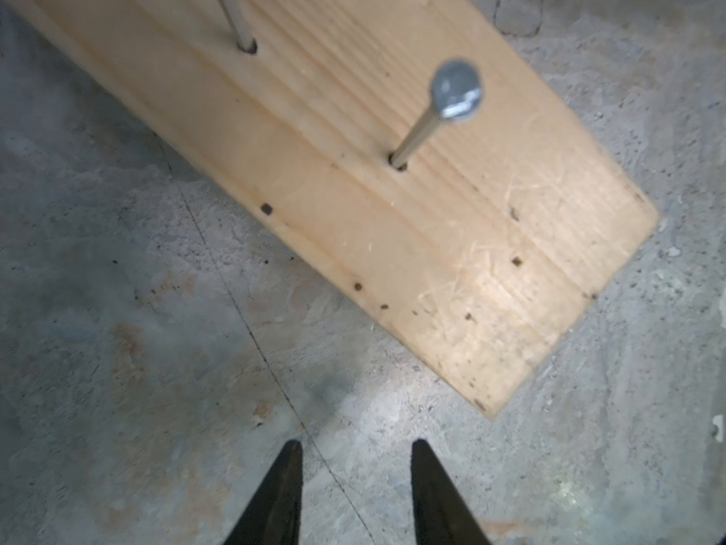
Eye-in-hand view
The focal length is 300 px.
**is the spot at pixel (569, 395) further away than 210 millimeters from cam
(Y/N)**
N

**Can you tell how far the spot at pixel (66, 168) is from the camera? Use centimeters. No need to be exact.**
It's about 12 centimeters away.

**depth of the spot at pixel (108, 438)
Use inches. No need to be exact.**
Somewhere near 5 inches.

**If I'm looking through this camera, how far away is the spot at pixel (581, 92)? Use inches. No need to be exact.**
The depth is 5 inches.

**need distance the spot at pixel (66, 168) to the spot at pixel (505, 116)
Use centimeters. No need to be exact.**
That's roughly 16 centimeters.

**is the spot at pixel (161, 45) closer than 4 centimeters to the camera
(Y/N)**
N

